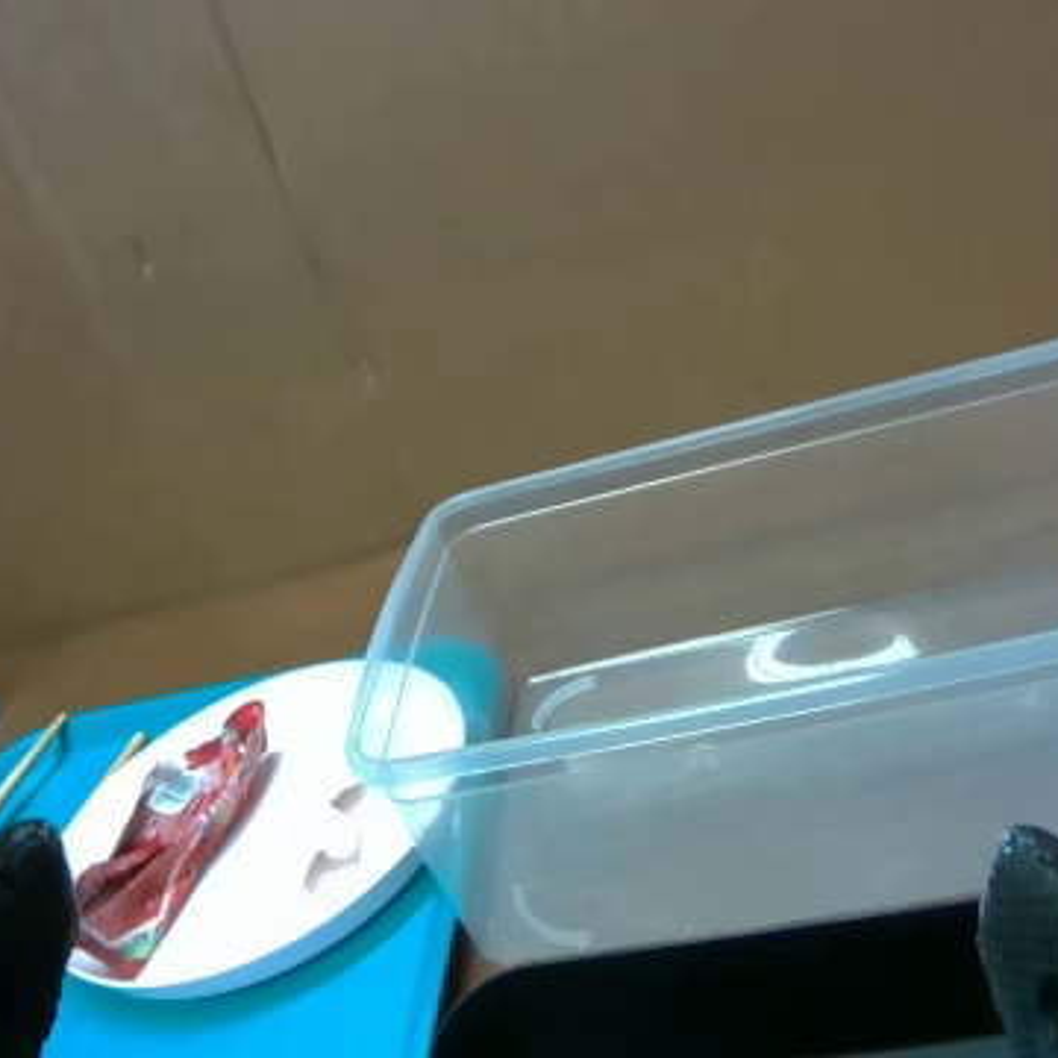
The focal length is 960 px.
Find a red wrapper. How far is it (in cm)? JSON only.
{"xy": [136, 886], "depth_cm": 38.0}
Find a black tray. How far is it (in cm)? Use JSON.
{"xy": [856, 985], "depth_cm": 24.8}
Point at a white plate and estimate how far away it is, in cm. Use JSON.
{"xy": [280, 900], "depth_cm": 36.7}
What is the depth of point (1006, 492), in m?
0.401
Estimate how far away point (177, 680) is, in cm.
58.1
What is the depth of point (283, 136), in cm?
54.1
